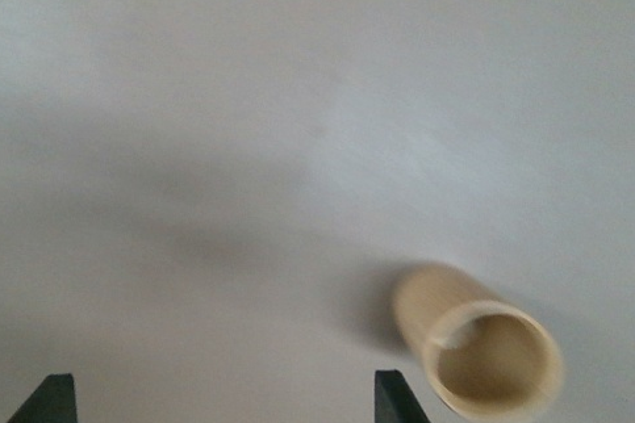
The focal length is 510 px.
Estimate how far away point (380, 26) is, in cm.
43.6
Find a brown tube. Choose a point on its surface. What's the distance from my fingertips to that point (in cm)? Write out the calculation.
Where the fingertips would meet: at (227, 379), depth ≈ 16.4 cm
Brown tube: at (489, 359), depth ≈ 39.0 cm
Ahead = object depth − fingertip depth = 39.0 − 16.4 = 22.6 cm
Right of the fingertips ≈ 18.7 cm
Down from the fingertips ≈ 6.8 cm
Distance = √(ahead² + right² + down²) = √(22.6² + 18.7² + 6.8²) = 30.1 cm
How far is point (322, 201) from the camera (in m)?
0.45
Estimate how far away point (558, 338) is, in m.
0.45
